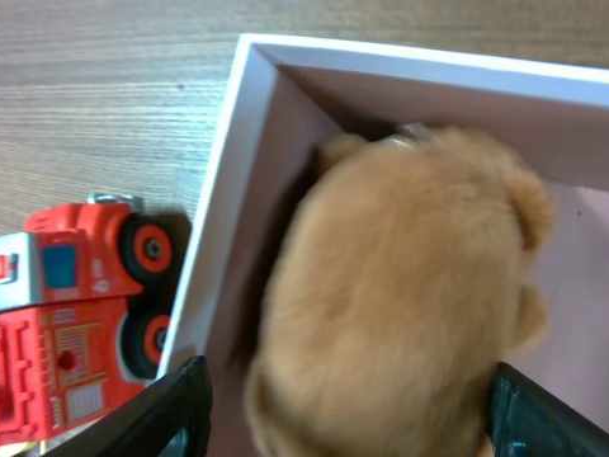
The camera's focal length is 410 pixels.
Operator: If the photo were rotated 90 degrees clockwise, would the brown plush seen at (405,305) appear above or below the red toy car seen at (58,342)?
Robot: below
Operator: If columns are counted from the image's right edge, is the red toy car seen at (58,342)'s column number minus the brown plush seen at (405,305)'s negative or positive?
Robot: positive
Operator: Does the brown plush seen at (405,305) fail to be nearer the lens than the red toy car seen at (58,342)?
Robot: no
